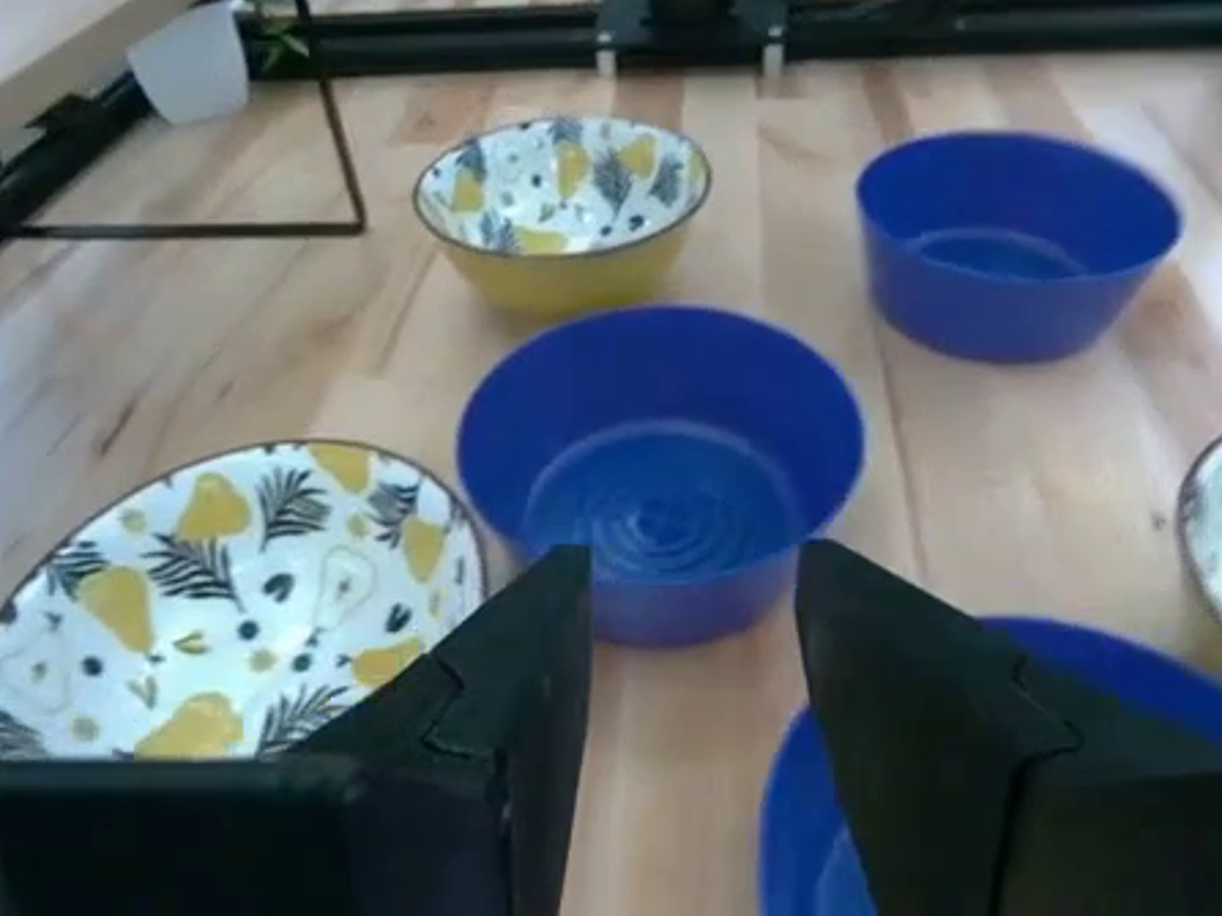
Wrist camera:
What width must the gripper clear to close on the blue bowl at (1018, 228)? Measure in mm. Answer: 111 millimetres
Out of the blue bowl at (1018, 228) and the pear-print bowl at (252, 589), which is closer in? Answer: The pear-print bowl
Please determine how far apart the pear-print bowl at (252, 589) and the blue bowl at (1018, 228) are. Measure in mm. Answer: 346 millimetres
